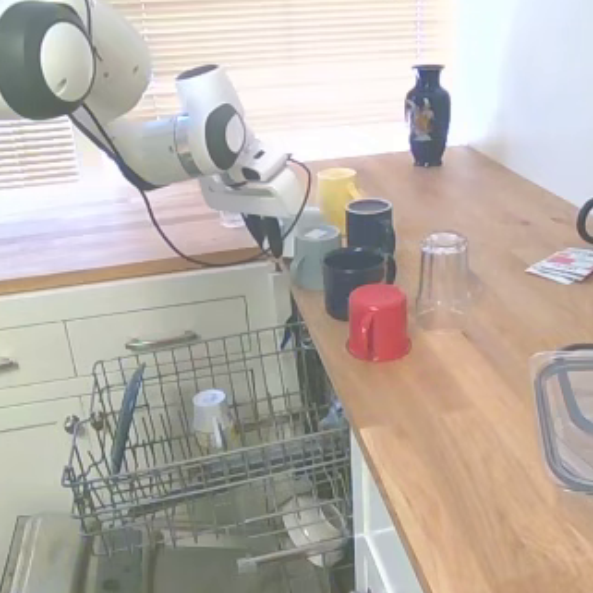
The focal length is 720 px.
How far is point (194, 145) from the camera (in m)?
1.002
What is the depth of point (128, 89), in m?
0.821
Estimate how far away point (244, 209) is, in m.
1.204
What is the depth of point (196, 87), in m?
1.041
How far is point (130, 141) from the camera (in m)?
1.013
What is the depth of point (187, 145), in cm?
100.5
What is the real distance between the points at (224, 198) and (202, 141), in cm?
22.5
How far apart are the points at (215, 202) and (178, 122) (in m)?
0.241
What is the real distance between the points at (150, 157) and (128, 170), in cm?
4.0
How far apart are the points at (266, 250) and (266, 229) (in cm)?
5.2
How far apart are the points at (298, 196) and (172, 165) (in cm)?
21.4
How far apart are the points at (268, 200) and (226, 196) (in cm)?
9.6
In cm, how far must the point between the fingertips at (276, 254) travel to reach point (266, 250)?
2.0
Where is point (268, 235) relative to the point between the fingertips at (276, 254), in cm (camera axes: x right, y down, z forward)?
-1.0, -3.0, -4.3
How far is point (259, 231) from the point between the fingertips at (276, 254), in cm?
5.5
